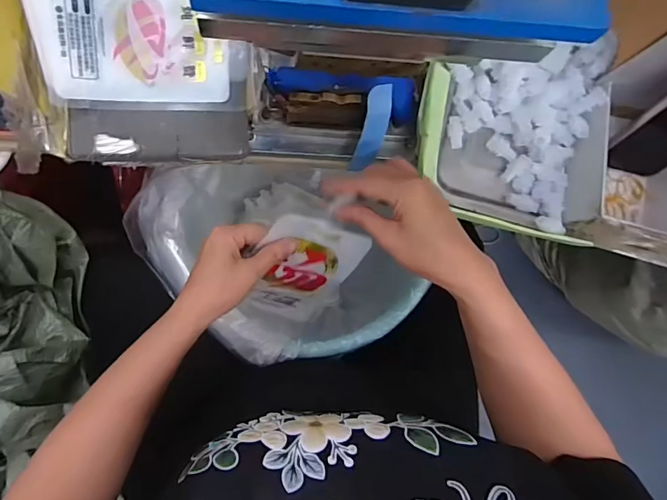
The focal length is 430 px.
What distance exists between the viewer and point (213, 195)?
621mm

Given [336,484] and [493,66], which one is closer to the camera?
[336,484]

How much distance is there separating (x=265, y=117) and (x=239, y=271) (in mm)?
171

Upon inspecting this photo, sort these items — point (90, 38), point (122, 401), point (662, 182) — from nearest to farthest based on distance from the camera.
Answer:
point (122, 401), point (90, 38), point (662, 182)

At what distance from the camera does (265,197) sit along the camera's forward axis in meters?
0.78

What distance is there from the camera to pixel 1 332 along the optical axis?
484 millimetres

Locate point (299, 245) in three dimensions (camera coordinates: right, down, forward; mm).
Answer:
(-35, -5, 423)

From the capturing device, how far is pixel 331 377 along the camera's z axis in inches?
20.77

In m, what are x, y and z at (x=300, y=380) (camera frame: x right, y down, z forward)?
(-0.042, 0.158, 0.525)

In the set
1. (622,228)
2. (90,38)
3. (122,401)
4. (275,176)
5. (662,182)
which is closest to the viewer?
(122,401)

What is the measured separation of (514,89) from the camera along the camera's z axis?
462mm

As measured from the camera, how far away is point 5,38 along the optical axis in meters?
0.36

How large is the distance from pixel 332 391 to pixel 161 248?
27.6cm

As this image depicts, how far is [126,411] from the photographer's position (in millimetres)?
331

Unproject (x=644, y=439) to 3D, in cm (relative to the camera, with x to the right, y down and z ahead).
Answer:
(90.1, 55.4, 137.5)

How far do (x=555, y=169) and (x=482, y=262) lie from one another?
0.18 metres

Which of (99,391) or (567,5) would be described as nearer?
(567,5)

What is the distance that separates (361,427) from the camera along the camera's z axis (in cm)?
30.6

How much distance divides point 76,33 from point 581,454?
564mm

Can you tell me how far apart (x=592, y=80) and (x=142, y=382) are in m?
0.51

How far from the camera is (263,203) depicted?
75.2 centimetres

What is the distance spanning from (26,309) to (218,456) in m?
0.40
